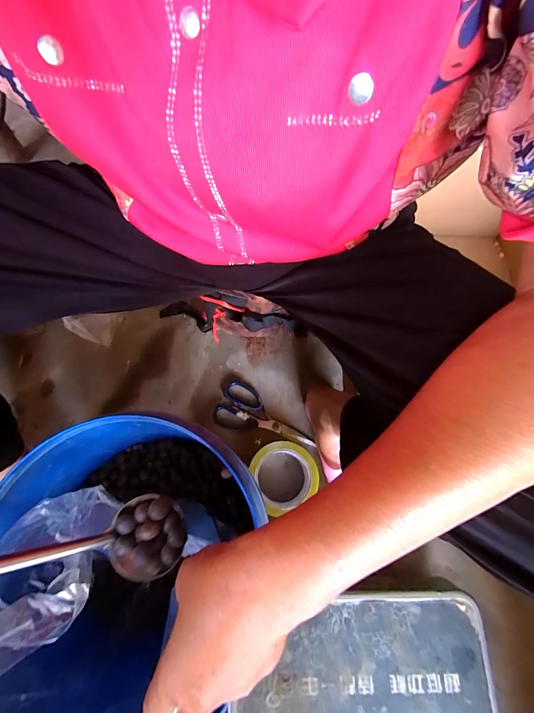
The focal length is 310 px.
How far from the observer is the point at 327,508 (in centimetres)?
15.4

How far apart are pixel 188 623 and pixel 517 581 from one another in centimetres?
17.6

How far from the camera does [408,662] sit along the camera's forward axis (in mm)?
374

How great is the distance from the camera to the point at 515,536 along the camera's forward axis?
0.16 metres

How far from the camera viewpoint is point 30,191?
0.28 meters

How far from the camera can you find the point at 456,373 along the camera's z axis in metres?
0.16

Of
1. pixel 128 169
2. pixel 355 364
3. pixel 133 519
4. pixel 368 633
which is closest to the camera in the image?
pixel 128 169

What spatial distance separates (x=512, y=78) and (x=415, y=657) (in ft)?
1.77

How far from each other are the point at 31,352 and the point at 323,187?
0.63m

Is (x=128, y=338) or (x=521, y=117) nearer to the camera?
(x=521, y=117)

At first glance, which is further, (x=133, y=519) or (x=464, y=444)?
(x=133, y=519)

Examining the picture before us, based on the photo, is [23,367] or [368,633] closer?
[368,633]

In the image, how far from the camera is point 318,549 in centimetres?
14.5

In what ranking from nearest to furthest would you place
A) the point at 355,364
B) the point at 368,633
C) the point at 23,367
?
the point at 355,364 → the point at 368,633 → the point at 23,367

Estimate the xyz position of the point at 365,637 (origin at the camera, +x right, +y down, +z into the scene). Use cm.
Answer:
(12.0, 34.3, 38.1)

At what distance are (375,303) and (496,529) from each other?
17.0cm

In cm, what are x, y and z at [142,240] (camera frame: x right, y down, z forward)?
(-12.9, -12.0, 32.4)

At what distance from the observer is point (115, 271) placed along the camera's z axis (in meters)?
0.32

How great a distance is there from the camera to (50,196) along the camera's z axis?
28.9 cm

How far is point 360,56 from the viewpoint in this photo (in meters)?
0.12

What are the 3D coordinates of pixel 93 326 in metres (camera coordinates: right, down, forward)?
(-0.326, -0.057, 0.587)

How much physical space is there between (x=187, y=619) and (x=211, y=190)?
232 millimetres

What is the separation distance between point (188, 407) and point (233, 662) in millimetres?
420
